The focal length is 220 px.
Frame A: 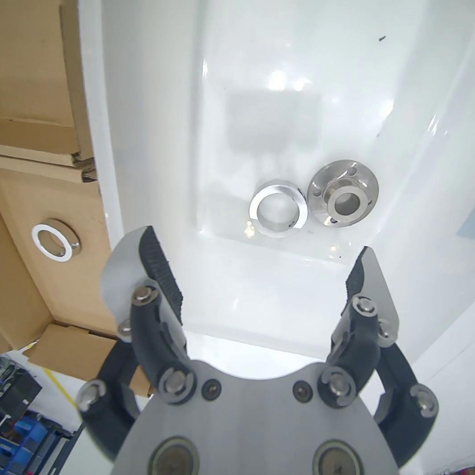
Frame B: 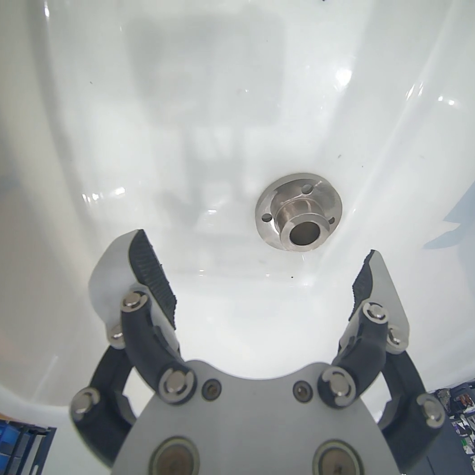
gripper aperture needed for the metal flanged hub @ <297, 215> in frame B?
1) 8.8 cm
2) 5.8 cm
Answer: 2
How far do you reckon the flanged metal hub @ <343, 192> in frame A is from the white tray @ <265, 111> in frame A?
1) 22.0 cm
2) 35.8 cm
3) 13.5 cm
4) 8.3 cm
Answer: 4
